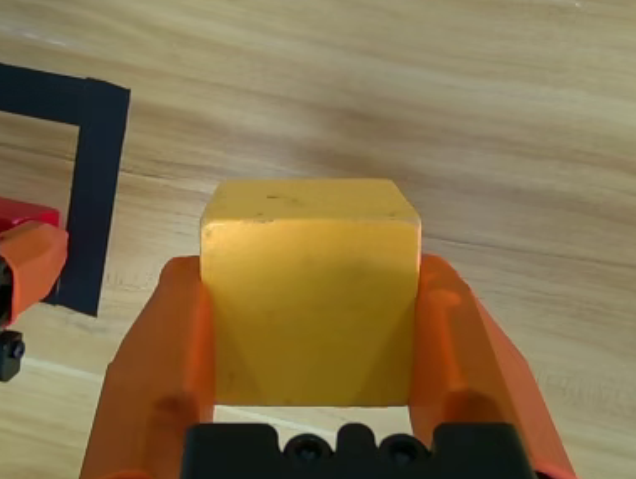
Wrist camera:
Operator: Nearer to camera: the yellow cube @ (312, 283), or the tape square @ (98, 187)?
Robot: The yellow cube
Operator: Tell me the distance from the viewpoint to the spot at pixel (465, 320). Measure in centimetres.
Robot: 11.6 centimetres
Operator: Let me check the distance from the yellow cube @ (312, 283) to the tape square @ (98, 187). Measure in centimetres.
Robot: 18.1 centimetres
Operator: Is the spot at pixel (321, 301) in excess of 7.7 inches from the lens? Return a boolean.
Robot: False
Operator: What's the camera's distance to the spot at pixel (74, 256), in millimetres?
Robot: 286 millimetres
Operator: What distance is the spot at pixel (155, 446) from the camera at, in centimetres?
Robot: 9.0 centimetres
